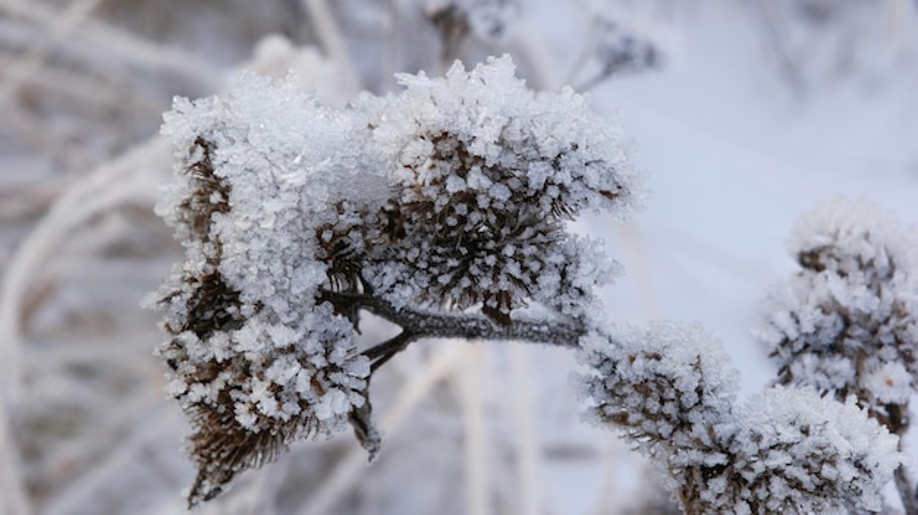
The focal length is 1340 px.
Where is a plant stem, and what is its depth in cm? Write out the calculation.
Pixel: (452, 324)
Edges: (323, 295), (578, 336)
Span in pixels = √((578 − 323)² + (336 − 295)²) = 258 px
Physical span ≈ 3.1 cm
Distance = focal length × physical span / span in pixels = 1340 × 3.1 / 258 = 16.1 cm
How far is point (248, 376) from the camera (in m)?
0.15
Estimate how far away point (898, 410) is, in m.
0.17
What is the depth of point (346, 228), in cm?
14.9
